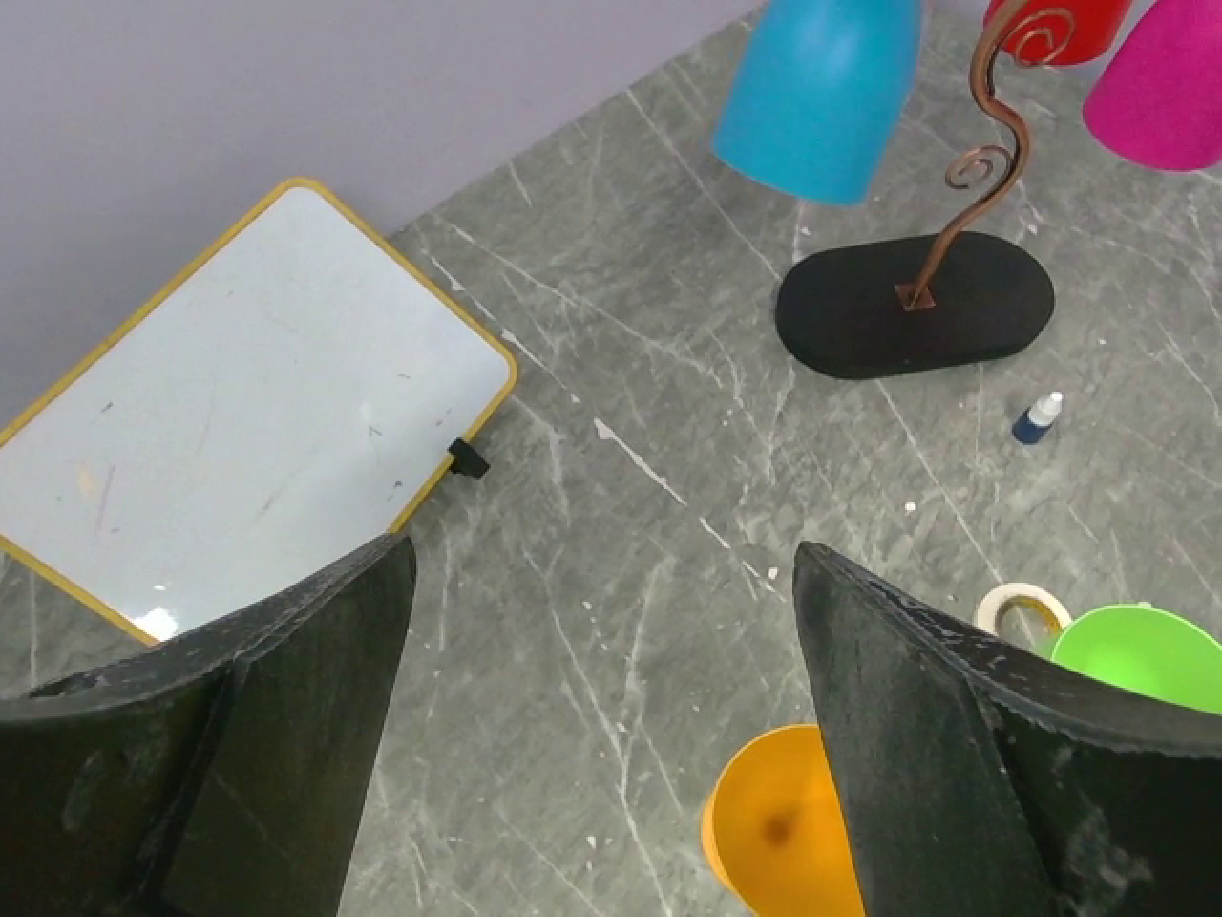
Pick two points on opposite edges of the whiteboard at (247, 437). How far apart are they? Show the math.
Real size ≈ 29.8 cm
Opposite edges: (74, 593), (426, 278)
Size in pixels = √((426 - 74)² + (593 - 278)²) = 472 px
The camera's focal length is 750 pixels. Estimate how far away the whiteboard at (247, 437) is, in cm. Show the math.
Distance = focal length × real size / size in pixels = 750 × 29.8 / 472 = 47.4 cm
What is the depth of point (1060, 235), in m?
0.635
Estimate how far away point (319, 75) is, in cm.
53.5
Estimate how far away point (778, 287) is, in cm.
62.4
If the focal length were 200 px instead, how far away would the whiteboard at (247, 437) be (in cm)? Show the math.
Distance = focal length × real size / size in pixels = 200 × 29.8 / 472 = 12.6 cm
